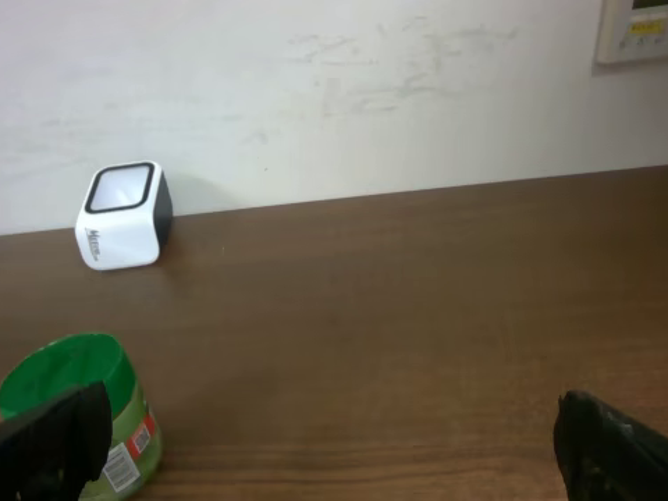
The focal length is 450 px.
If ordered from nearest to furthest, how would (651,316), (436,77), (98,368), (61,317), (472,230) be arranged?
(98,368) < (651,316) < (61,317) < (472,230) < (436,77)

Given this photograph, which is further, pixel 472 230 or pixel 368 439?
pixel 472 230

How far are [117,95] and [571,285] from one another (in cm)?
55.4

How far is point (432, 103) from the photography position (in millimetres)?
572

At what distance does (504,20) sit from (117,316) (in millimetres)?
536

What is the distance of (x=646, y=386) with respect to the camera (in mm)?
307

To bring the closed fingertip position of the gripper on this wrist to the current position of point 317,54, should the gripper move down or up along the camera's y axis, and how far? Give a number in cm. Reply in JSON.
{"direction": "up", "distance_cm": 26.9}

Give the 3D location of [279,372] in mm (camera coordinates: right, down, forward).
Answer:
(-43, 94, 349)

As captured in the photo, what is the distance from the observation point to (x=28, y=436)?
7.0 centimetres

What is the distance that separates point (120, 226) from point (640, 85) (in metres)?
0.649

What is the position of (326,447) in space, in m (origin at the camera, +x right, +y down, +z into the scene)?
(-0.005, 0.125, 0.287)

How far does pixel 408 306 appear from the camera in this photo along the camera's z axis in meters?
0.406

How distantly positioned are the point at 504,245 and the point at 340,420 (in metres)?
0.276

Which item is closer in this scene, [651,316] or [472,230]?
[651,316]

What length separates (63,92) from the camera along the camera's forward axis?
1.811 ft

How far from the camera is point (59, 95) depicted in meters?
0.554

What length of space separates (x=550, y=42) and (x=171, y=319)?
0.529 m

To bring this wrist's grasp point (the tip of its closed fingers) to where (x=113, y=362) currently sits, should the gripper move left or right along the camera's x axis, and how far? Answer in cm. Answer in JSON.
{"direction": "left", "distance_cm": 12.0}

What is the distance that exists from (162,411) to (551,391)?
0.899 ft

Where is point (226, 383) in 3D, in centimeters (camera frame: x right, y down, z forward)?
(-8.3, 10.2, 34.4)

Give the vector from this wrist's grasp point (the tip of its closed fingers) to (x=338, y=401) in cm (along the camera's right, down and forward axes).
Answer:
(0.6, 7.2, 22.4)

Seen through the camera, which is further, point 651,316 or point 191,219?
point 191,219

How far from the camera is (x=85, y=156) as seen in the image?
0.594m

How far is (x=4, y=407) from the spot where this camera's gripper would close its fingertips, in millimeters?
217

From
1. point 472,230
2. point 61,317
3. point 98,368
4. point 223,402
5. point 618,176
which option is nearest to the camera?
point 98,368

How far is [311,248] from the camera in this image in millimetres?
519

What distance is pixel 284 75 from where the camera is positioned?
1.803ft
